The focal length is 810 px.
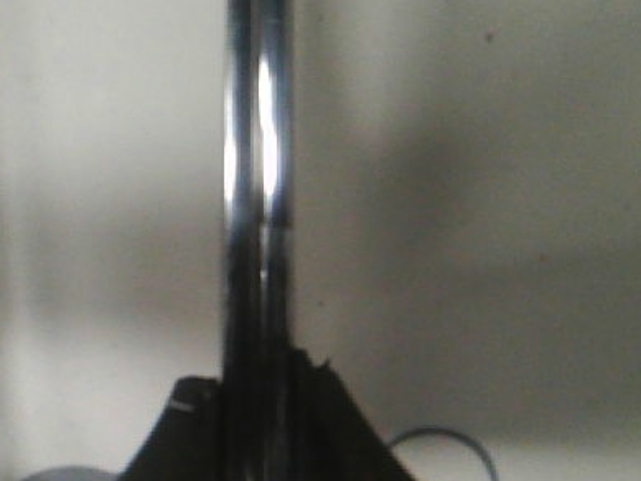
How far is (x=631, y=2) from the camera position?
4.97 inches

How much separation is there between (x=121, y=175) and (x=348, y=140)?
3.8 cm

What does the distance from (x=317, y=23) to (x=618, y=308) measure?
6.8 cm

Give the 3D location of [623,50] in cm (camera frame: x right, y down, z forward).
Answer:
(4.6, -2.9, 12.8)

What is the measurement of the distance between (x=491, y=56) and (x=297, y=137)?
32 mm

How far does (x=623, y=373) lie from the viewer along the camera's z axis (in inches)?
5.62

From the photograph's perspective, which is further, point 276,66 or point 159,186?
point 159,186

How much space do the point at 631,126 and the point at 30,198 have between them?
0.098 m

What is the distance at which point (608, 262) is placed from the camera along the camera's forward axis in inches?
5.41

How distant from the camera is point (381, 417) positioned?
14.5cm

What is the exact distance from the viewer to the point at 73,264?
137mm

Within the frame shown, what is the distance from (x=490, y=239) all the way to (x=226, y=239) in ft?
0.150

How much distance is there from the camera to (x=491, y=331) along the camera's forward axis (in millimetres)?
141

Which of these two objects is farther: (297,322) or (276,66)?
(297,322)

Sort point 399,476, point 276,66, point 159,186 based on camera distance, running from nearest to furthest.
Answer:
1. point 399,476
2. point 276,66
3. point 159,186

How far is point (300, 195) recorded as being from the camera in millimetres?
134

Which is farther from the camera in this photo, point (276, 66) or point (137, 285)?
point (137, 285)

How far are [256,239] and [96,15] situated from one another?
4.6 cm

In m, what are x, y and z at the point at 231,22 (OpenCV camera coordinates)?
(-0.012, -0.030, 0.110)

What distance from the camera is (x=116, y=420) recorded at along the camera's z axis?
145mm

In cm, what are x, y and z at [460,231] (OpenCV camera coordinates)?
(2.3, -0.2, 13.6)

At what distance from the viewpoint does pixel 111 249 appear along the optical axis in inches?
5.36

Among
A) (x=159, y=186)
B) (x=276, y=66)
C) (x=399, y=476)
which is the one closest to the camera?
(x=399, y=476)
